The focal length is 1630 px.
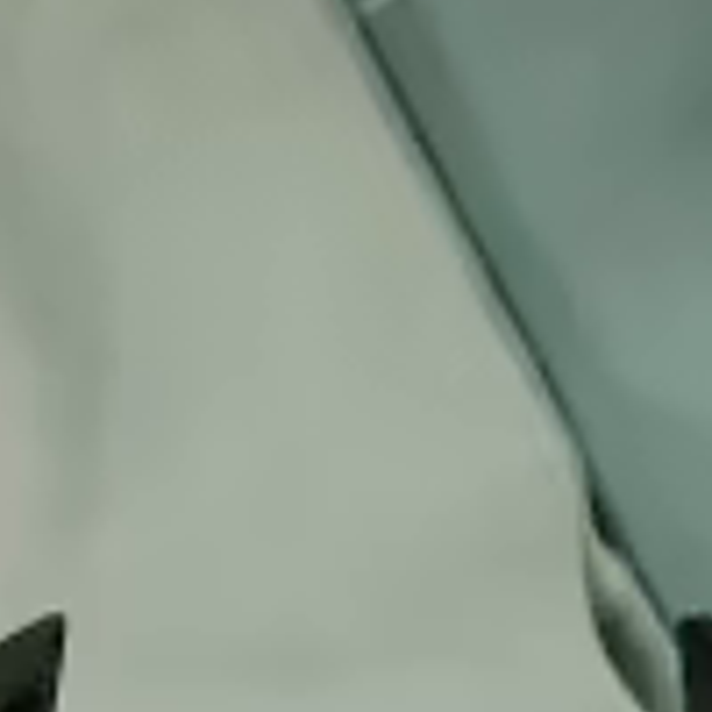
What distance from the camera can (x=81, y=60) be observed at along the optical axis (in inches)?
10.67

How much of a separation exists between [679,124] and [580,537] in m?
0.069

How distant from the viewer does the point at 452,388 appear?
254mm

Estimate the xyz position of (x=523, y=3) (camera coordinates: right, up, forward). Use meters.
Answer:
(0.023, 0.048, 0.221)

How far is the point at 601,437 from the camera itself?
0.796 feet

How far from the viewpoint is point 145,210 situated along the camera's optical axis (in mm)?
276

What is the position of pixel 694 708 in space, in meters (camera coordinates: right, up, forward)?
(0.039, -0.041, 0.189)

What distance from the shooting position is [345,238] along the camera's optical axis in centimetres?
25.3

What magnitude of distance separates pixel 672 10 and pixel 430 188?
0.162 feet

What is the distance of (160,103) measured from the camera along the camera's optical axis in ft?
0.867

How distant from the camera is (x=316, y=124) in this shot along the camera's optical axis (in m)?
0.247

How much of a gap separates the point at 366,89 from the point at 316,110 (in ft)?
0.034

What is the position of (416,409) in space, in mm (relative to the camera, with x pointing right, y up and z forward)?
(10, -9, 259)

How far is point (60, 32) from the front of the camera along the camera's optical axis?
0.272 metres

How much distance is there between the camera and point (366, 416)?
0.266 m

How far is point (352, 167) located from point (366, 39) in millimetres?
19

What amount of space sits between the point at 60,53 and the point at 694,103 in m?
0.114

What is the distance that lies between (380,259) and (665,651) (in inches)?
2.93
